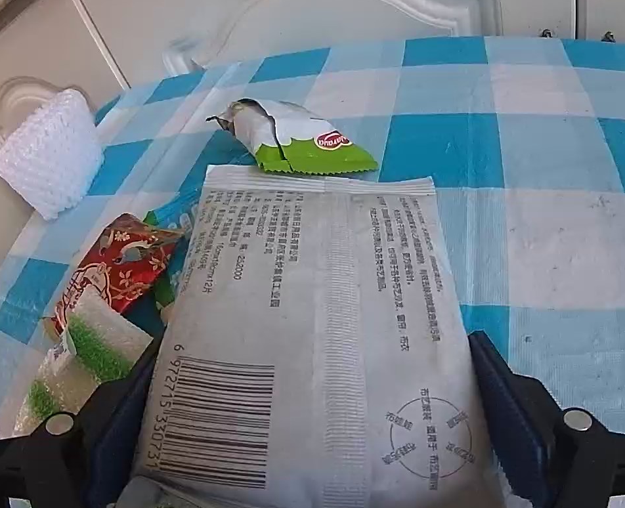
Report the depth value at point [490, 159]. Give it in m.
The camera is 0.167 m from point [490, 159].
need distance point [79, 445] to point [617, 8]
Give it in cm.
The distance is about 36.4 cm.
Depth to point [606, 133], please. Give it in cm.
The camera is 15.6 cm from point [606, 133].
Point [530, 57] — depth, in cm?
Approximately 20.9 cm.
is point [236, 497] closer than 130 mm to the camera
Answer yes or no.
yes
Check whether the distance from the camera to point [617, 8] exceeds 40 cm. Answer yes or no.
no
